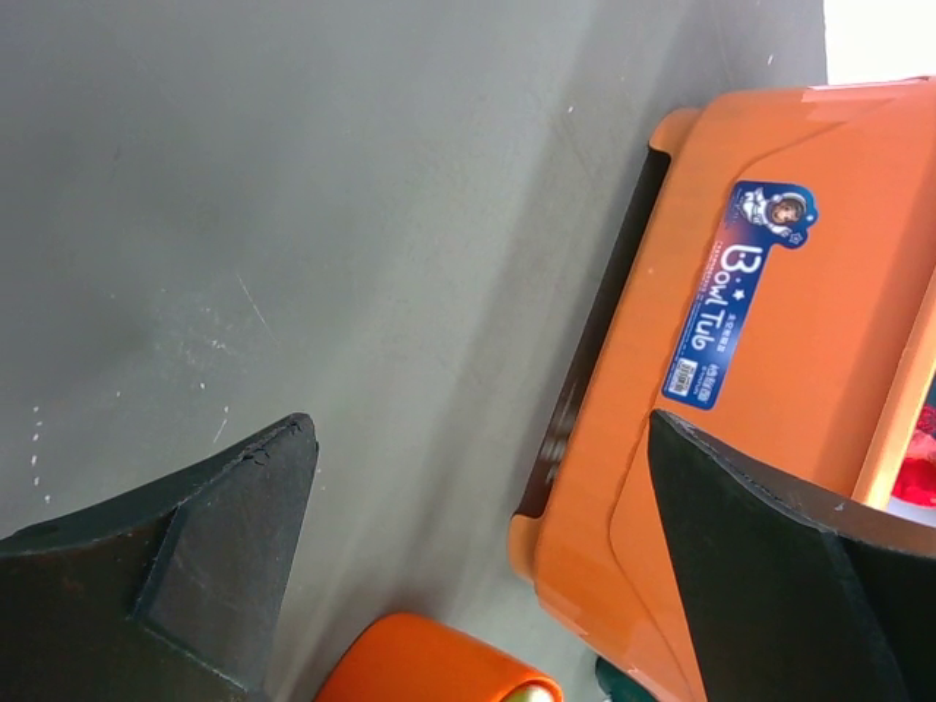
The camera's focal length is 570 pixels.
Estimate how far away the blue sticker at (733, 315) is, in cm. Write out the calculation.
Actual span ≈ 11.9 cm
Endpoints: (700, 406), (782, 183)
Span in pixels = √((782 - 700)² + (406 - 183)²) = 238 px
Distance = focal length · actual span / span in pixels = 570 · 11.9 / 238 = 28.5 cm
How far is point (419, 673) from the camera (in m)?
0.23
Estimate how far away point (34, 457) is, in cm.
14.8
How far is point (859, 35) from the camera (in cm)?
57.6
